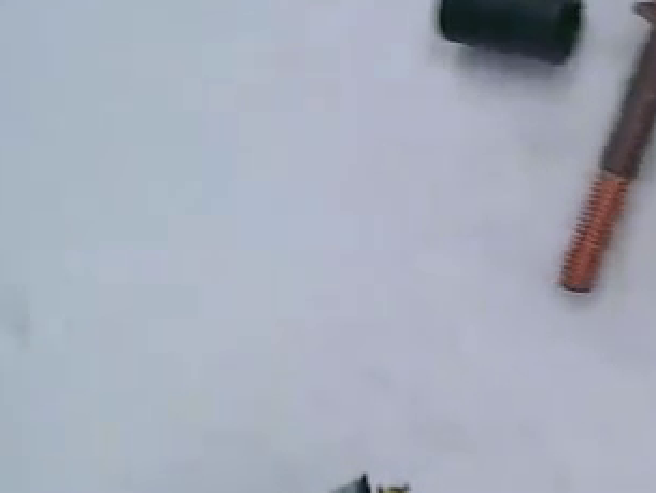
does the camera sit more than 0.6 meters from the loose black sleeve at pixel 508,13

No

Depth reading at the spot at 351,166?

The depth is 0.285 meters.

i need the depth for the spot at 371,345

Looks like 0.273 meters.

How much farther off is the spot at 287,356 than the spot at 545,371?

0.047 meters behind.

